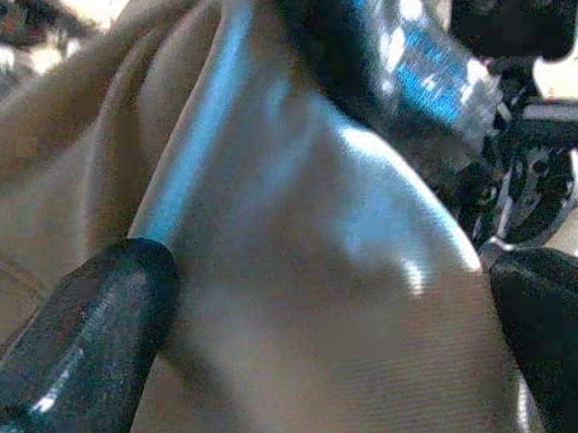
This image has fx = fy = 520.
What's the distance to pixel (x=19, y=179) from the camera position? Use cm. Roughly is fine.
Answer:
Looks like 12 cm.
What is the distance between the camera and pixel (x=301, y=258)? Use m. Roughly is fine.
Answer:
Roughly 0.09 m from the viewpoint.
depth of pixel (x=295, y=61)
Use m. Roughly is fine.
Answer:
Its depth is about 0.09 m.
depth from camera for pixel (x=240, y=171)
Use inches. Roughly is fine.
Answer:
It's roughly 4 in from the lens.
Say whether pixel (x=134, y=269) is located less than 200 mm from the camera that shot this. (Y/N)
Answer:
Y
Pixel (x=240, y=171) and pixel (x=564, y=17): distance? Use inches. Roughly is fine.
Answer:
Just about 4 in.
